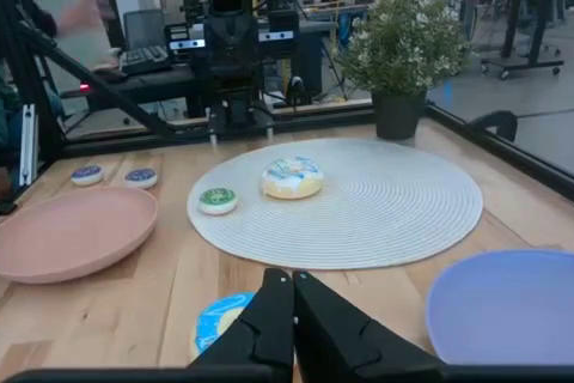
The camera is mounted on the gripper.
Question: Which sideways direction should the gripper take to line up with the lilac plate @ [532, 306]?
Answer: right

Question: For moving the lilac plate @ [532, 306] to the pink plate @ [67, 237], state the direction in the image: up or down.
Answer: up

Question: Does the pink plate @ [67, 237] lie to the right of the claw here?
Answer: no

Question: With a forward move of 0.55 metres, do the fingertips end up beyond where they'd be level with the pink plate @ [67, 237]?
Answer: yes

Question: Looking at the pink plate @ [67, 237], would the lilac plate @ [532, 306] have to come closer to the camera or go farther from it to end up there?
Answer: farther

